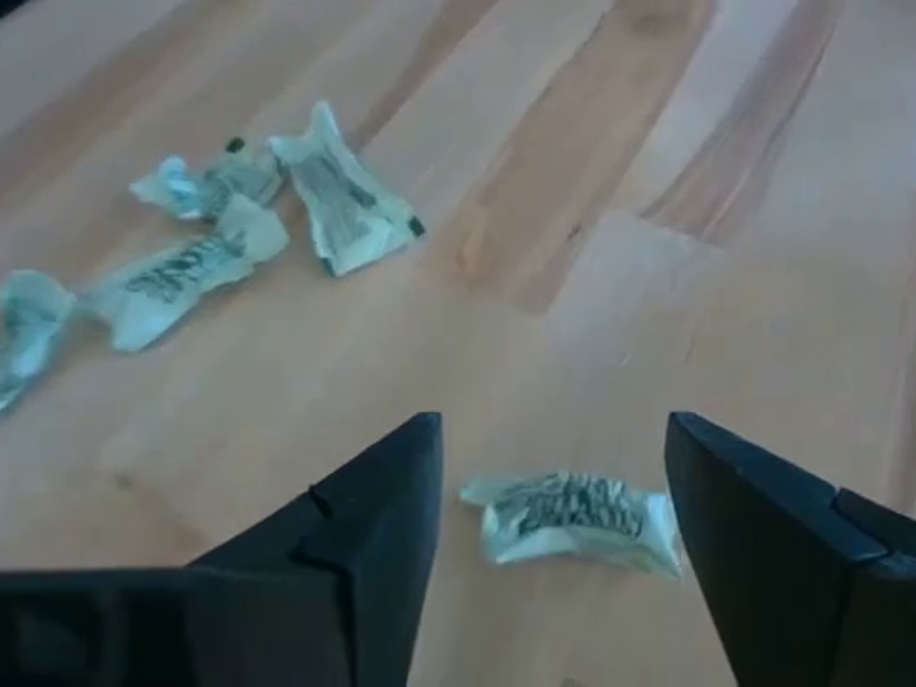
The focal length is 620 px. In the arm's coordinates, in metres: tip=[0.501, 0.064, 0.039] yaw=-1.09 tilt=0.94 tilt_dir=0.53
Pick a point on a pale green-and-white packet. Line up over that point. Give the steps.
Pale green-and-white packet: at (565, 512)
Where the gripper would land: (565, 515)
Gap right in the picture ≈ 0.000 m
Gap up in the picture ≈ 0.001 m
Picture right, in the arm's axes = (cos(yaw), sin(yaw)) = (cos(-1.09), sin(-1.09)) = (0.462, -0.887)
Picture up, in the arm's axes = (-sin(yaw), cos(yaw)) = (0.887, 0.462)
Move = gap right × picture right + gap up × picture up = 0.000 × (0.462, -0.887) + 0.001 × (0.887, 0.462) = (0.001, 0.000) m
New position = tip + move = (0.501, 0.064) + (0.001, 0.000) = (0.502, 0.064) m
Length of the move = √(0.001² + 0.000²) = 0.001 m
Lined up before moving (within 0.02 m)? 0.001 < 0.02, so yes
